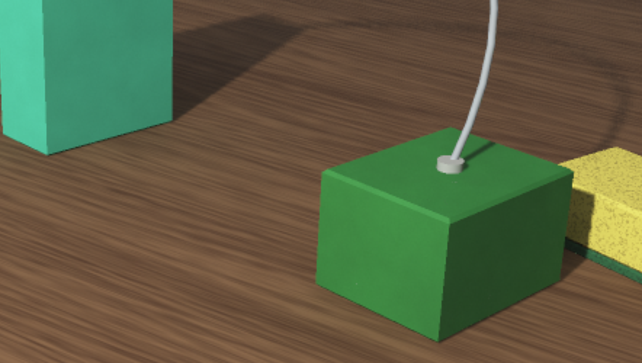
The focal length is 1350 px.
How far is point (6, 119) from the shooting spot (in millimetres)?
908

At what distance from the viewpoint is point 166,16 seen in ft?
3.03

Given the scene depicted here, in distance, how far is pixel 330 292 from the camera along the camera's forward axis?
72.6cm

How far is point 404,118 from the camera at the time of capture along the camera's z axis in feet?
3.25

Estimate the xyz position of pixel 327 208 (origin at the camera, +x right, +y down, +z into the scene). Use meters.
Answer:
(0.003, 0.014, 0.710)

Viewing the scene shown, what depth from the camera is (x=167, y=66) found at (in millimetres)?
939

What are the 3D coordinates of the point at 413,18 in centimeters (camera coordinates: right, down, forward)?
(8.5, -15.0, 124.9)

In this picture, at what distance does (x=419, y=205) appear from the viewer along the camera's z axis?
0.67m

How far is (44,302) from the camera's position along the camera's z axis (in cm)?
69.9

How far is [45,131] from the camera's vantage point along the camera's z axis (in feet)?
2.88

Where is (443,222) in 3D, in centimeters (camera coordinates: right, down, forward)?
(5.9, 2.0, 65.5)

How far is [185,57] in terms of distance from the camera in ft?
3.62
